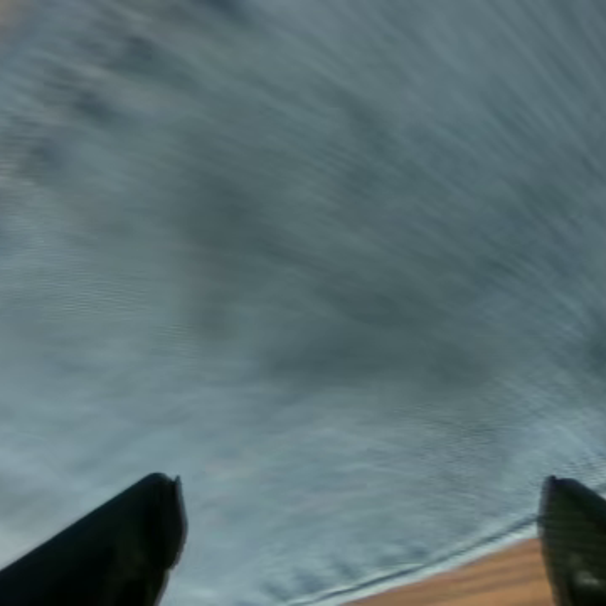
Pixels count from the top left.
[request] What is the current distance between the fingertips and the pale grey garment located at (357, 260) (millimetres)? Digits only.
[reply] 42
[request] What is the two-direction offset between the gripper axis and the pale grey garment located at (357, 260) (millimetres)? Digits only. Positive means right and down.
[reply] -1, -38
